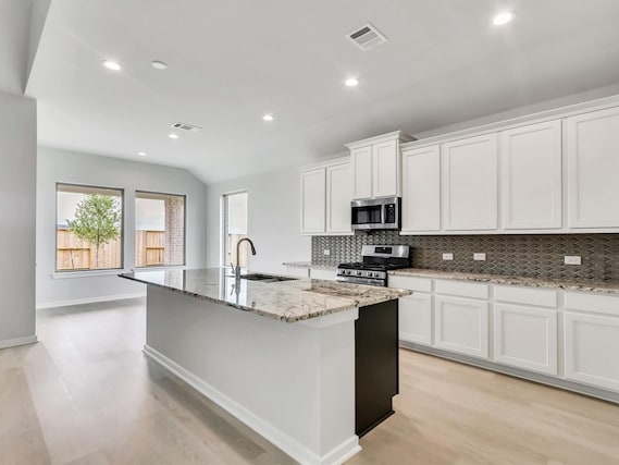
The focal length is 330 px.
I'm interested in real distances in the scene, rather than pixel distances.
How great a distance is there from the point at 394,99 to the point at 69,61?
10.2 ft

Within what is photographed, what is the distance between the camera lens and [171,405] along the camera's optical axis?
96.6 inches

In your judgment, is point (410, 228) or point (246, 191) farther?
point (246, 191)

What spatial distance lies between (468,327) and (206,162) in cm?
571

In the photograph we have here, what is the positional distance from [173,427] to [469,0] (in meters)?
3.35

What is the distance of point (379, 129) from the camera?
4182 millimetres

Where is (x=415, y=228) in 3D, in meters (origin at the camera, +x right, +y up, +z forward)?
(1.23, 0.05, 3.77)

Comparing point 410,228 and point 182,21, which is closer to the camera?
point 182,21

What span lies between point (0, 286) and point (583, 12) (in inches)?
235

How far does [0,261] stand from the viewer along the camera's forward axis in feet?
12.8

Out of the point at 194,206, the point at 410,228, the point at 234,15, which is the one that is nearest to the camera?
the point at 234,15

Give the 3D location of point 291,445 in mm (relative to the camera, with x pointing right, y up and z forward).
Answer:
(-103, -1224, 1896)

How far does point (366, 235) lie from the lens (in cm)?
463

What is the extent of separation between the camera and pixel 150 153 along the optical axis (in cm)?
623

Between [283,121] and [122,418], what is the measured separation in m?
3.54

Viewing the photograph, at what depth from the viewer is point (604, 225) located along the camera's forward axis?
2.49 meters

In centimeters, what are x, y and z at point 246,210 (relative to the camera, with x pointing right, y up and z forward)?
(-131, 46, 696)

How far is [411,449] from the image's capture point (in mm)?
1904

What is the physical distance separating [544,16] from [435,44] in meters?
0.71

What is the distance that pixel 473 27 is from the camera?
2325mm

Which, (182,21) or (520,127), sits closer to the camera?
(182,21)

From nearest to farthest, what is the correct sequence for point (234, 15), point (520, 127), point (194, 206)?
1. point (234, 15)
2. point (520, 127)
3. point (194, 206)

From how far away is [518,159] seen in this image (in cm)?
296
